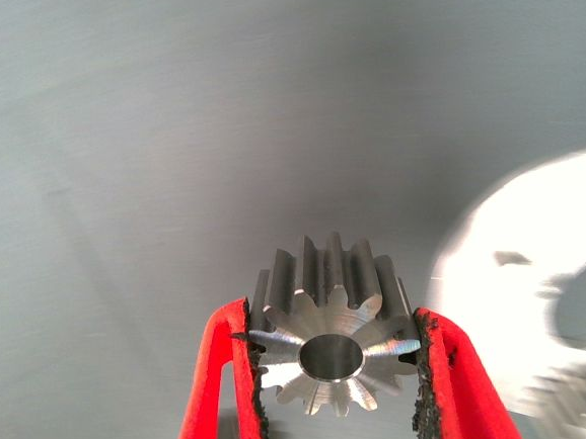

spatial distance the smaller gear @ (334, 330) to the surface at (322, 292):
0.8 centimeters.
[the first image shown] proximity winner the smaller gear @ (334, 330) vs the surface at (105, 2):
The smaller gear @ (334, 330).
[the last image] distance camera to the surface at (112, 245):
18.2 centimeters.
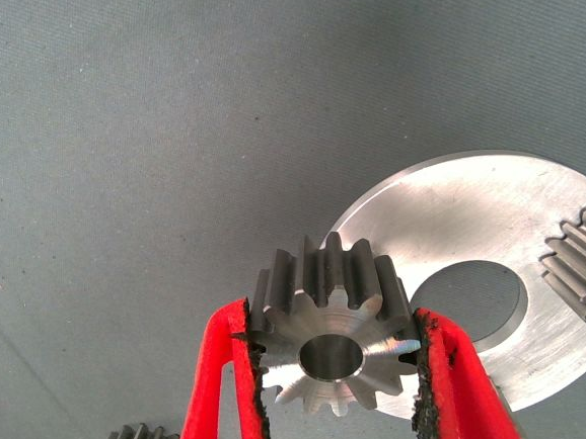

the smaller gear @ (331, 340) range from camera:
9.2 centimeters.
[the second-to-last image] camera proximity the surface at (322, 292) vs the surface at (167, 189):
The surface at (322, 292).
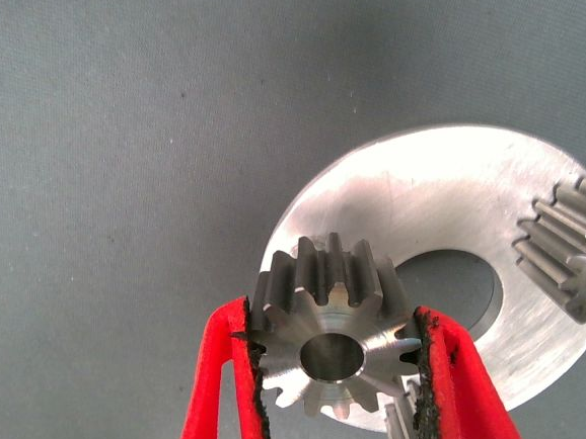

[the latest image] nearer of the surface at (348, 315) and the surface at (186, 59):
The surface at (348, 315).
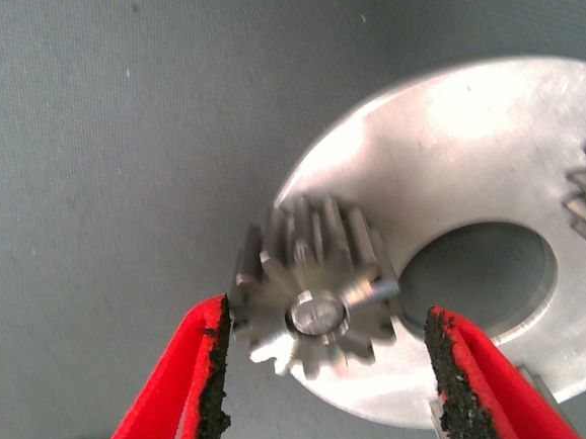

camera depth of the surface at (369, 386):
14.7 centimeters.
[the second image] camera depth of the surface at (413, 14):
13.5 centimeters.
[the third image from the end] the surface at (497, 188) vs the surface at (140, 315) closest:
The surface at (497, 188).
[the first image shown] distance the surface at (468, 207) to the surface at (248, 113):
9.8 centimeters.
